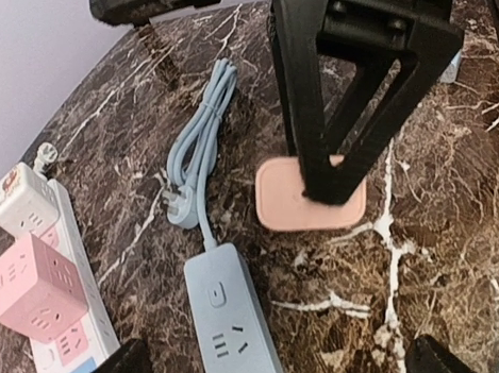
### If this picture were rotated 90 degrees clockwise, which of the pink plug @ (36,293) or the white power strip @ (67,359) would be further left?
the white power strip

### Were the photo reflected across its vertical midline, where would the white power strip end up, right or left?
right

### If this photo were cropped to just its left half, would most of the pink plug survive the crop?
yes

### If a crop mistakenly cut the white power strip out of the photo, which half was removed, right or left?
left

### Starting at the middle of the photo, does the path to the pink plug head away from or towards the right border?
away from

